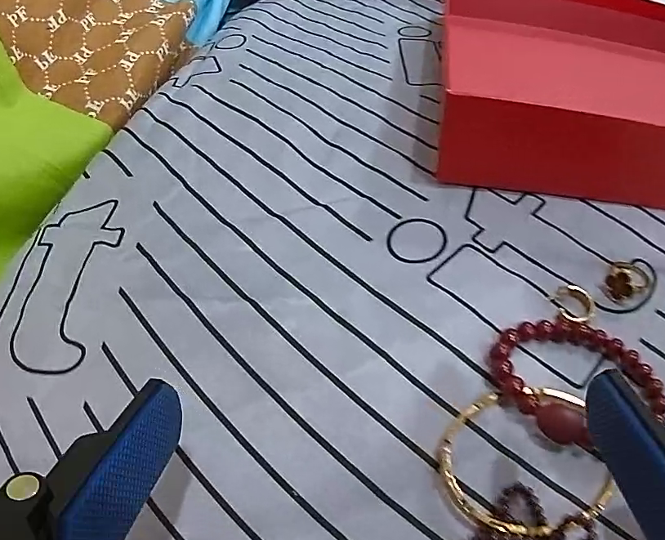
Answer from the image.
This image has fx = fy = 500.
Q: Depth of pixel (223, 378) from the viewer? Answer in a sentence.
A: That's 17.0cm.
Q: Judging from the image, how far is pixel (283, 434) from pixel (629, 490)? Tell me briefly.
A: 10.6cm or so.
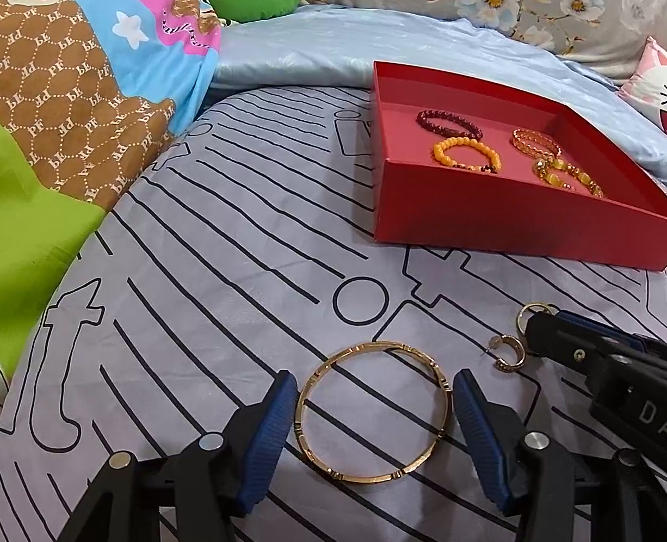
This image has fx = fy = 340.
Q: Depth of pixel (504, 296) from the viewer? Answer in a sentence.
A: That's 15.5cm.
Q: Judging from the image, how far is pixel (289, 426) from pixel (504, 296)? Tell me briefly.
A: 12.1cm or so.
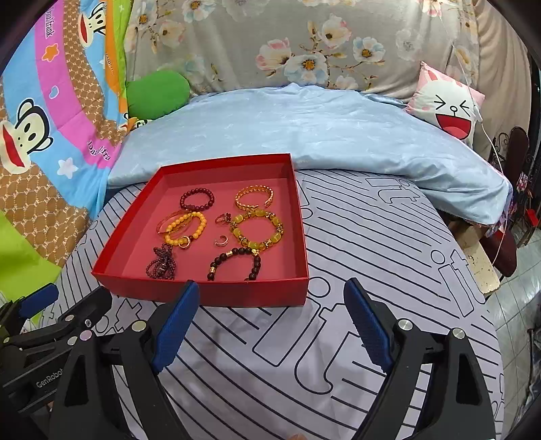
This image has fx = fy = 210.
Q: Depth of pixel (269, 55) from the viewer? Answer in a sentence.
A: That's 76.1cm.
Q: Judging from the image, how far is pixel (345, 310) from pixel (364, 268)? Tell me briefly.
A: 5.9cm or so.
